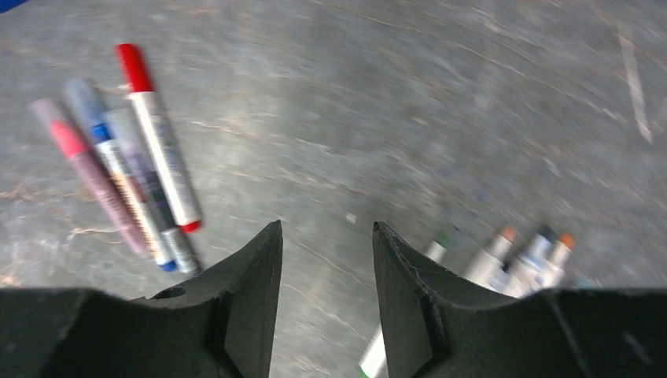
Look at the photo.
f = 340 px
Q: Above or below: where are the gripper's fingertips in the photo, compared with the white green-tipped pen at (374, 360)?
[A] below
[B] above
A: [B] above
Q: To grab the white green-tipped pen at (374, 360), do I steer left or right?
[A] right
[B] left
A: [A] right
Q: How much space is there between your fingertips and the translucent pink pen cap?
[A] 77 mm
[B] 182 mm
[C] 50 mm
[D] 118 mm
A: [B] 182 mm
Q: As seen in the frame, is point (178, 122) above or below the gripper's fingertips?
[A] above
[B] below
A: [A] above
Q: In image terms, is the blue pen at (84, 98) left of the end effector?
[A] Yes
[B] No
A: [A] Yes
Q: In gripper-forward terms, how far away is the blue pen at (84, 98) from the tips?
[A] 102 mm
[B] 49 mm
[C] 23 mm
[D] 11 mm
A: [A] 102 mm
